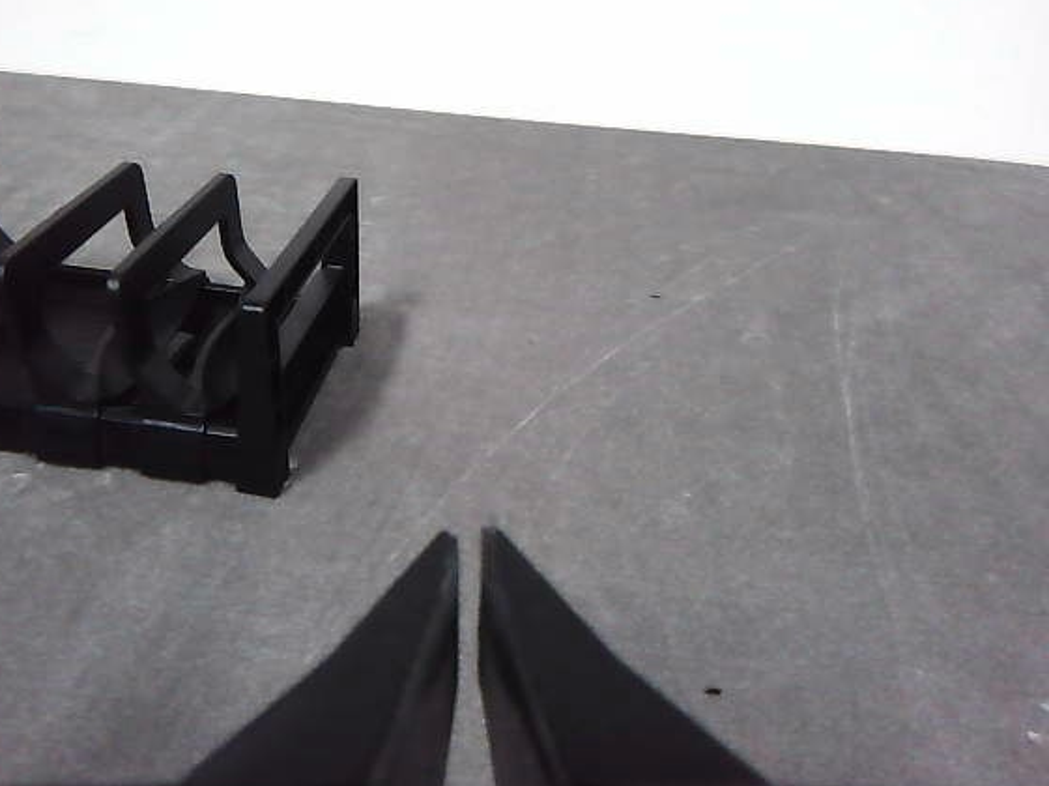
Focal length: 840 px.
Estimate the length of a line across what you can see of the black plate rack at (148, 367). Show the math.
True size ≈ 12.1 cm
Edges: (83, 465), (111, 172)
Apparent size = √((111 - 83)² + (465 - 172)²) = 294 px
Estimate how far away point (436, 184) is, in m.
0.568
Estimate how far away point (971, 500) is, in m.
0.328
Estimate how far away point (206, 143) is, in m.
0.603
